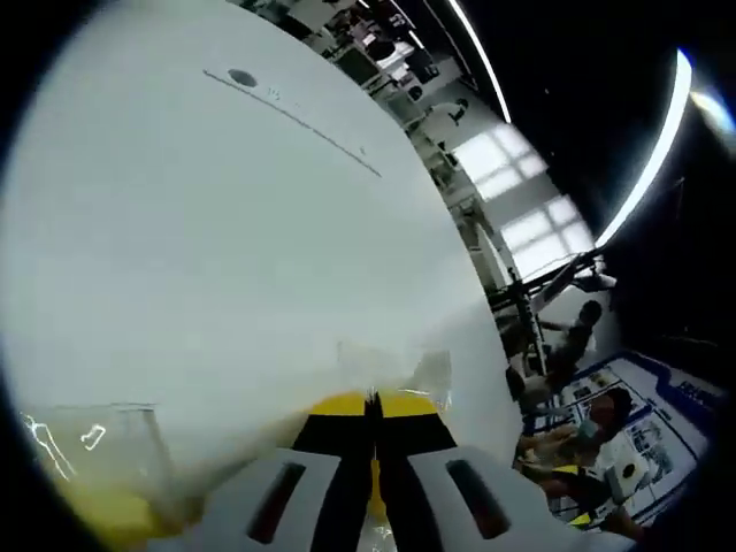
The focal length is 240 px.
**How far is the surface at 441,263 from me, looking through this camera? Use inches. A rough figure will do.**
From where the picture was taken, the surface at 441,263 is about 16 in away.

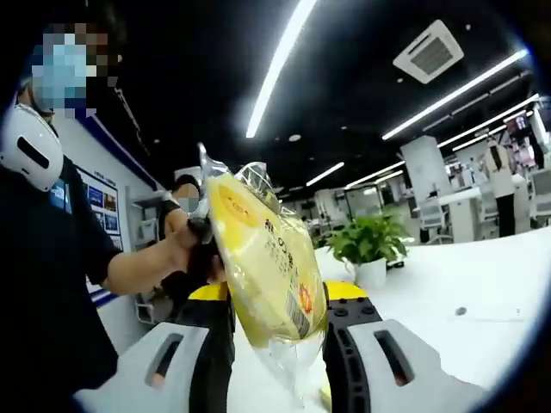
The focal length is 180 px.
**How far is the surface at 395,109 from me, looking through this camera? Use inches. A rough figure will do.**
From where the picture was taken, the surface at 395,109 is about 100 in away.

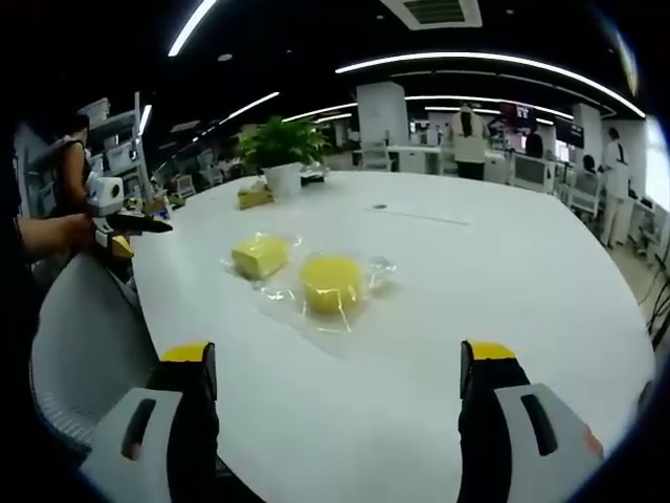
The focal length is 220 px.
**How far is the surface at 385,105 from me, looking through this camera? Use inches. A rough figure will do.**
From where the picture was taken, the surface at 385,105 is about 184 in away.

